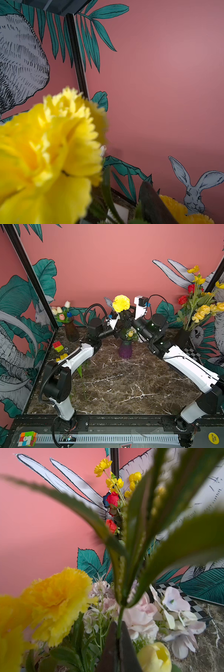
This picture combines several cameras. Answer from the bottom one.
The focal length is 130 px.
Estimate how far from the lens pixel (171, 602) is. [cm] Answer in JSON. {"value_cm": 16.3}
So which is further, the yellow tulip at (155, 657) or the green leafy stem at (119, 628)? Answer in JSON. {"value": "yellow tulip"}
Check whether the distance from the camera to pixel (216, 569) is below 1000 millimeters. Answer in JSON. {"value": true}
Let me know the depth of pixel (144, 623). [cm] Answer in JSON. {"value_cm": 13.6}
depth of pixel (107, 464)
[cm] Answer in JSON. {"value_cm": 43.4}
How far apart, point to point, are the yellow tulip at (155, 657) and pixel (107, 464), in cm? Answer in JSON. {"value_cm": 51.3}
